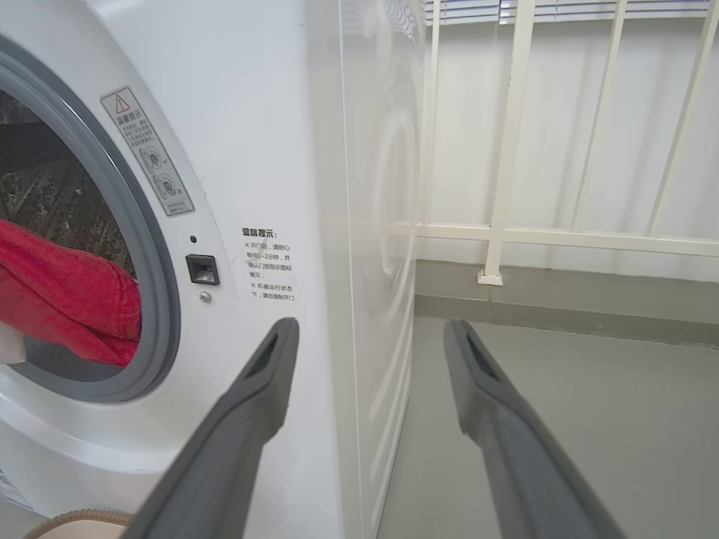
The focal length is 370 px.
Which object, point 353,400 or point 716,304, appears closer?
point 353,400

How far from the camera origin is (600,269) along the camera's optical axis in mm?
1223

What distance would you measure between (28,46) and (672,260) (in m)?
1.51

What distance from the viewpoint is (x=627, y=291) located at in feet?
3.62

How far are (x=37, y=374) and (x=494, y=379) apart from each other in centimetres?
50.9

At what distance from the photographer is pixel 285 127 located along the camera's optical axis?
0.644 feet

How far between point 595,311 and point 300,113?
108.6cm

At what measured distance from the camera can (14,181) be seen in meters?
0.51

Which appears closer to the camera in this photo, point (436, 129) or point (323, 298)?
point (323, 298)

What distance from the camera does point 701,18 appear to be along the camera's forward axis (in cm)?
92.2

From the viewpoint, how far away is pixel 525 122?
1142 mm

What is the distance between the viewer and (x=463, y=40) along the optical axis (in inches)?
43.16

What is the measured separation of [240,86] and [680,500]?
2.764ft

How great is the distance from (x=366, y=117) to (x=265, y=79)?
0.10 metres

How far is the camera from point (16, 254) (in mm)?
309

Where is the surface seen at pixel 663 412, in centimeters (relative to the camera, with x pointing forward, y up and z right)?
(74.4, -30.4, 65.2)

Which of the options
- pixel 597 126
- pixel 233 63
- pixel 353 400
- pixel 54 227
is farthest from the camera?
pixel 597 126

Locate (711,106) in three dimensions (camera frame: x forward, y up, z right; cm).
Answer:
(96.7, 43.4, 93.3)

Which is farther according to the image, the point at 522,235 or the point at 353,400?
the point at 522,235

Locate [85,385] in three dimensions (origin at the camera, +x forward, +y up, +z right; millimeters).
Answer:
(373, -122, -290)

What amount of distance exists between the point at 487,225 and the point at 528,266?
245 mm

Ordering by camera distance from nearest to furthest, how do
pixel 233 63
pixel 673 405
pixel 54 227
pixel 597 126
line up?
pixel 233 63 < pixel 54 227 < pixel 673 405 < pixel 597 126

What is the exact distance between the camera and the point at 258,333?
0.828ft
